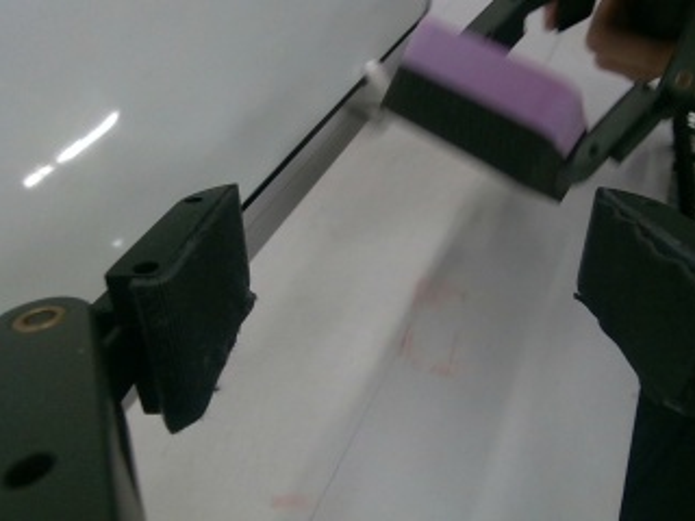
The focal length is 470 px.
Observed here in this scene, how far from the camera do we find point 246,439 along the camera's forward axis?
0.184 meters

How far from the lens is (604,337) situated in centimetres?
22.5

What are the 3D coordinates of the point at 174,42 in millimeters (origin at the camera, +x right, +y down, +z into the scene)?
(-66, -84, 187)

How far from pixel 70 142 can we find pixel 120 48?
0.039 metres

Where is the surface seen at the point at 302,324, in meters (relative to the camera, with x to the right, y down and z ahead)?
(-0.019, 0.029, 0.214)

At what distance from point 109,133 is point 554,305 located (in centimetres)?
21.0

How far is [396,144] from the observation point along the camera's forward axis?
0.287 meters

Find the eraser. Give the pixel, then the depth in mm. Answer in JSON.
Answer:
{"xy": [485, 92], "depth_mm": 138}

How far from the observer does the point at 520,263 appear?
246 mm

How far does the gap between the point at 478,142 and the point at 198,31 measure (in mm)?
126

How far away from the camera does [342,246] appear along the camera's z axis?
0.787 feet

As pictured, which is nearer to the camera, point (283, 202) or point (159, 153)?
point (159, 153)

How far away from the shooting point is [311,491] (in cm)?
17.6

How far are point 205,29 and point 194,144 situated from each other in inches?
1.90

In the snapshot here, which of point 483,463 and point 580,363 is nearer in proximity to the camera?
point 483,463

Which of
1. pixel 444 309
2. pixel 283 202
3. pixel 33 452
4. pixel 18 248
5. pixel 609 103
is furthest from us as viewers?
pixel 609 103

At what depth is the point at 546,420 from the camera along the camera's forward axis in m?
0.199

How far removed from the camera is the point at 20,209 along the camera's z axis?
0.152 metres
